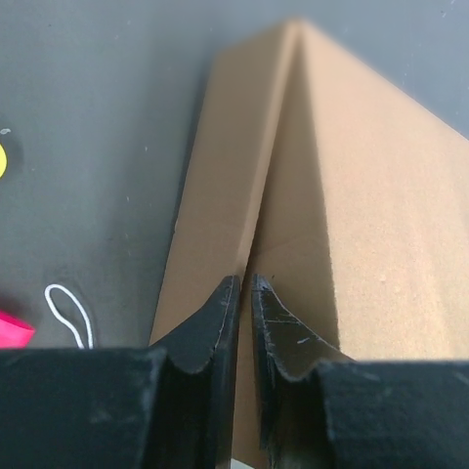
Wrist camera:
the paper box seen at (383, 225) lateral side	right
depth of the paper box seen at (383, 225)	6.5 inches
